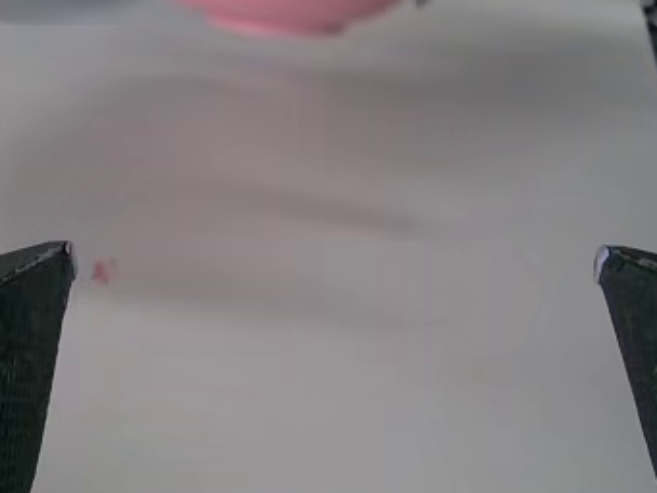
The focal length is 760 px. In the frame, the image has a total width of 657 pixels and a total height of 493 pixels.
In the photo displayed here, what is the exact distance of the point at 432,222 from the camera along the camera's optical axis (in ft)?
1.04

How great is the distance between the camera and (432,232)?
1.032ft

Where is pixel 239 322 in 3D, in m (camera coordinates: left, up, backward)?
(0.032, -0.027, -0.274)

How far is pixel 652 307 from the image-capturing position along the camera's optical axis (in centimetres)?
9.2

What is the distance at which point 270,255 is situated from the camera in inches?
11.65

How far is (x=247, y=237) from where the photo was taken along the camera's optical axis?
30.1cm

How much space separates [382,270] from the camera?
29.8 centimetres

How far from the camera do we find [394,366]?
0.27 metres

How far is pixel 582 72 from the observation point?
16.05 inches

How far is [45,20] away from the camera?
0.38 m

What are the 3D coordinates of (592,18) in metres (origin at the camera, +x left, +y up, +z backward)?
(-0.151, 0.132, -0.444)
